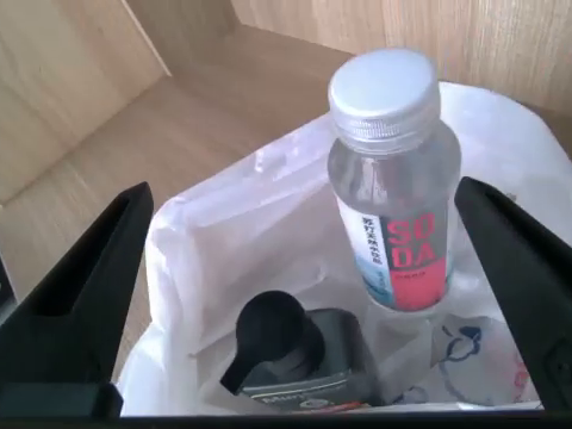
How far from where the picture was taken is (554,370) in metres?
0.080

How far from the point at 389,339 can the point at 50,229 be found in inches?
16.02

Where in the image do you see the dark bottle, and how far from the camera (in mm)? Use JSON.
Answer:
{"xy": [291, 352], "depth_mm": 163}

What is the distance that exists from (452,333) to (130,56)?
52.7cm

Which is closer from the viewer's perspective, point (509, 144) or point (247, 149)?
point (509, 144)

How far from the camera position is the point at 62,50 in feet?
1.583

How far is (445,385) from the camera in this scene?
240 millimetres

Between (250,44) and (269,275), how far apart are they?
412 millimetres

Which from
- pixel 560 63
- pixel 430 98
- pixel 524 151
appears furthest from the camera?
pixel 560 63

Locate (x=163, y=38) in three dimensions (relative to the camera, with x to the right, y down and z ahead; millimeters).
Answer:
(-171, -247, 536)

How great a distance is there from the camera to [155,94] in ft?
1.905

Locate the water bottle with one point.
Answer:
(392, 191)

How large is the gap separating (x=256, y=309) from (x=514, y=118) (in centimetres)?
20.0

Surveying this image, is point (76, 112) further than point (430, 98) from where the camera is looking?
Yes

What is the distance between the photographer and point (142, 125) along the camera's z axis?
538 millimetres

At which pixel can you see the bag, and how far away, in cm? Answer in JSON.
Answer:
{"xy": [213, 262], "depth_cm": 30.8}

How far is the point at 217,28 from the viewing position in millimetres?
574

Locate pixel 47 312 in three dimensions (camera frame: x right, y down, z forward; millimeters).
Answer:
(-48, 20, 76)

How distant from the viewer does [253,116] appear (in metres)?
0.480

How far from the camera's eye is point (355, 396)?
0.202 metres
